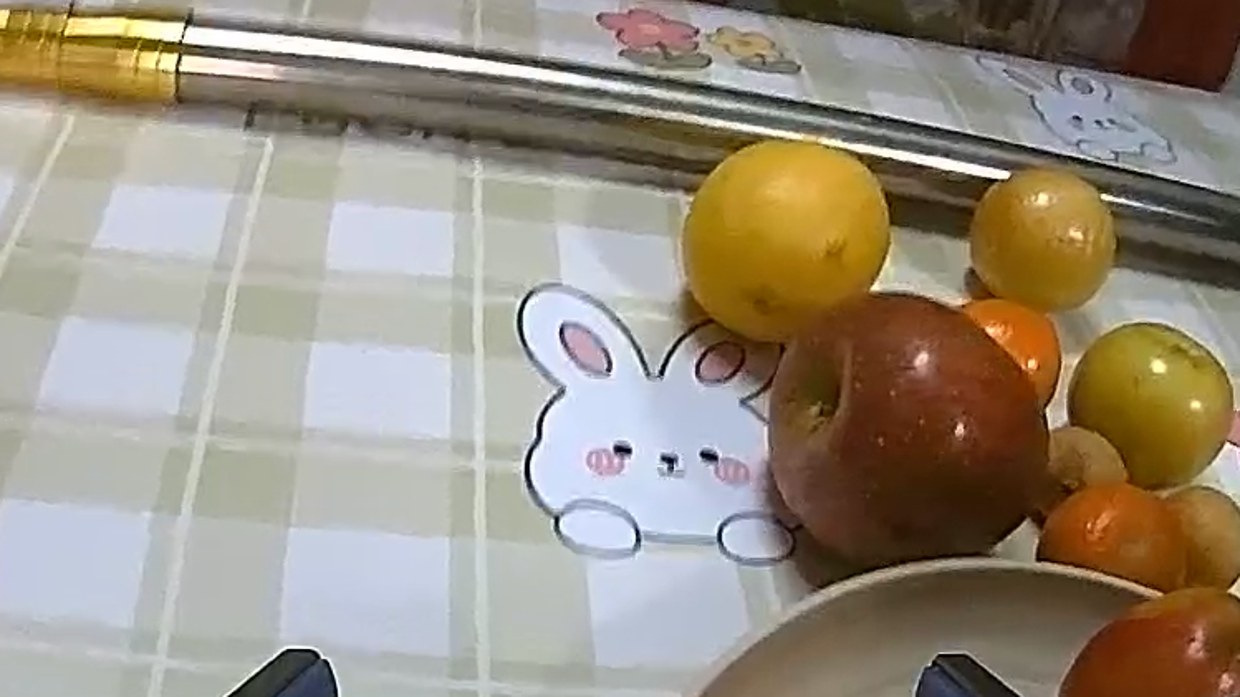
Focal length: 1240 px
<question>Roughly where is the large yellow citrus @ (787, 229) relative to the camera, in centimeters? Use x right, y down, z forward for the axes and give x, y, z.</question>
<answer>4.1, -3.7, 30.8</answer>
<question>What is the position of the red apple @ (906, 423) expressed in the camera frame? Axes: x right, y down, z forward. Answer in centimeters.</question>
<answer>5.8, 1.0, 24.9</answer>
